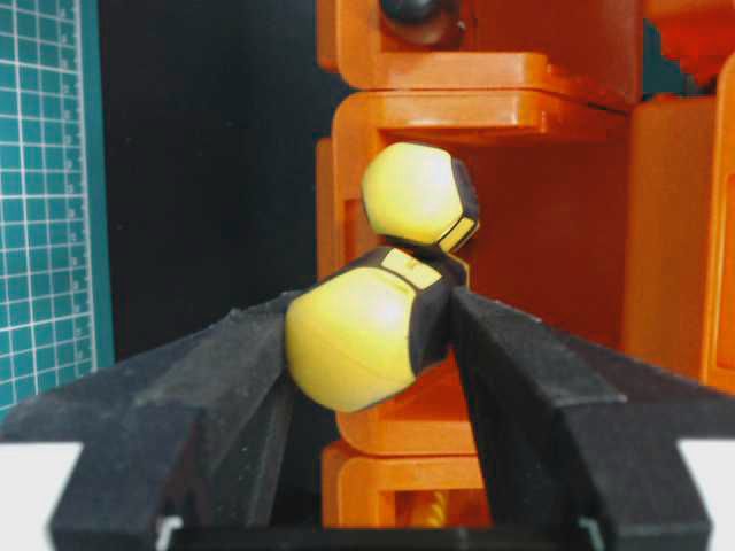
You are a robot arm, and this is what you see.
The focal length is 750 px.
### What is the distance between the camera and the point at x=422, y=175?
18 centimetres.

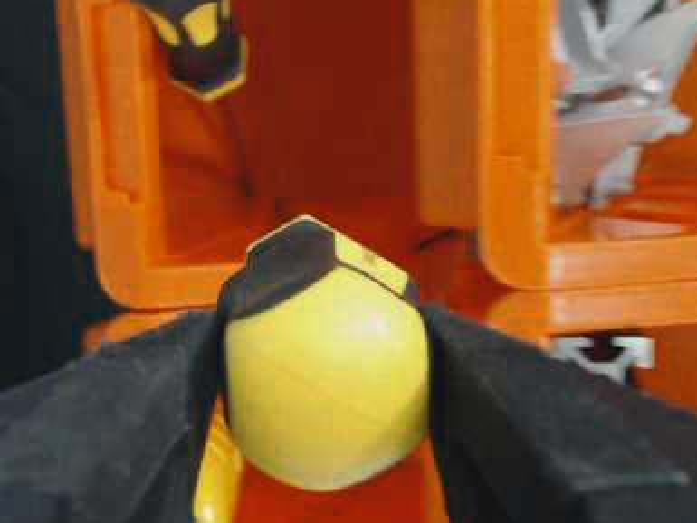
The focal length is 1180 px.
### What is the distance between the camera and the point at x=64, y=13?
31 centimetres.

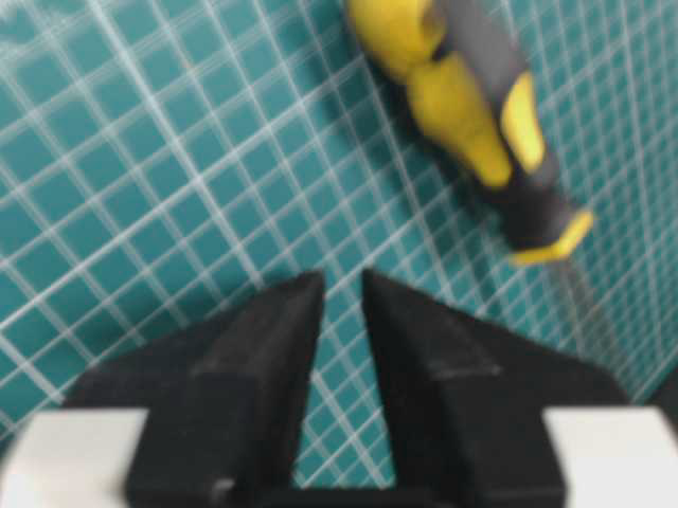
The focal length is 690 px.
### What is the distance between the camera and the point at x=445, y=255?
20 centimetres.

